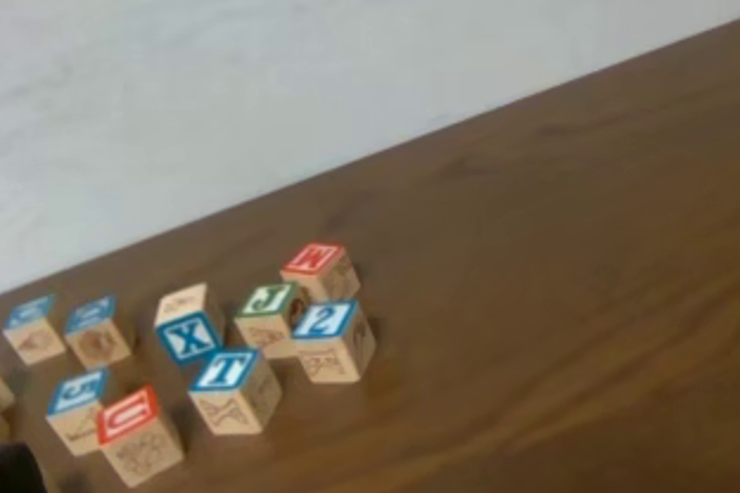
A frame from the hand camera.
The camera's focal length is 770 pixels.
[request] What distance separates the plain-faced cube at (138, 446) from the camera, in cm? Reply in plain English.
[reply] About 36.6 centimetres.
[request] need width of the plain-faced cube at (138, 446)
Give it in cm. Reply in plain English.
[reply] Somewhere near 3.3 centimetres.
